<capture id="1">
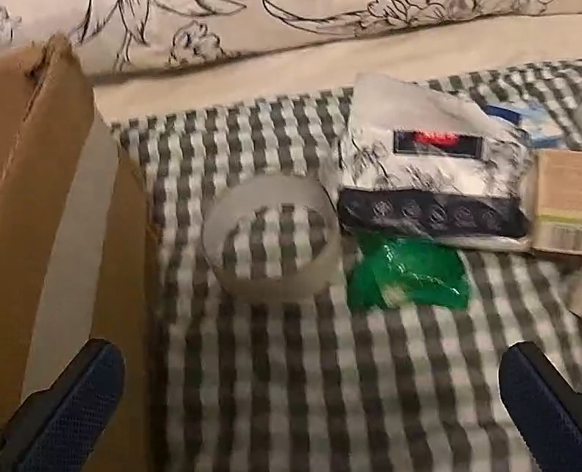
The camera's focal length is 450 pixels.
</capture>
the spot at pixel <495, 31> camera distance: 41 cm
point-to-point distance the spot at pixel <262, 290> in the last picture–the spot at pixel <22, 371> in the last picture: 16 cm
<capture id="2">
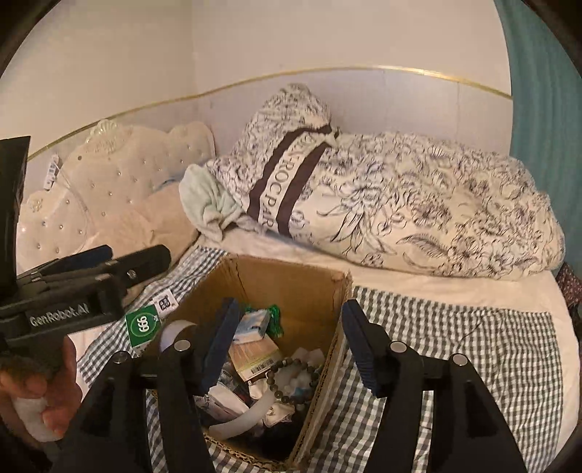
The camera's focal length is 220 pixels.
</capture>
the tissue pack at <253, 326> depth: 35 cm
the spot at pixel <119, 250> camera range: 51 cm
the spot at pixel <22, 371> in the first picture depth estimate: 11 cm
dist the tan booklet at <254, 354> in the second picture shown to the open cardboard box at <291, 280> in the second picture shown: 13 cm
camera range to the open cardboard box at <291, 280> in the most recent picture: 37 cm
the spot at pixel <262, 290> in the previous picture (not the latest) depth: 26 cm
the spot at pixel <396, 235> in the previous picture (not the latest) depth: 24 cm
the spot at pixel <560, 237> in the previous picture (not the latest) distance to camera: 22 cm
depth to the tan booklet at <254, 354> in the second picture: 31 cm
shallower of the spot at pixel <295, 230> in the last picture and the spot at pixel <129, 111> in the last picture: the spot at pixel <295, 230> in the last picture
